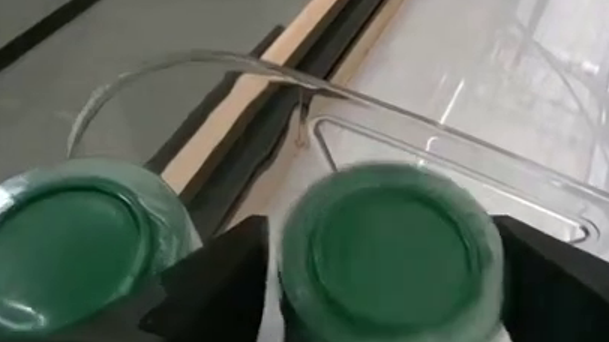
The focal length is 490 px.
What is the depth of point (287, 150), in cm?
24.3
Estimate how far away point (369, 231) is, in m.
0.09
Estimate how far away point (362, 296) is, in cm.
8.2
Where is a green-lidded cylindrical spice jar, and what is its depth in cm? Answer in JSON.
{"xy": [393, 257], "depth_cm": 8.6}
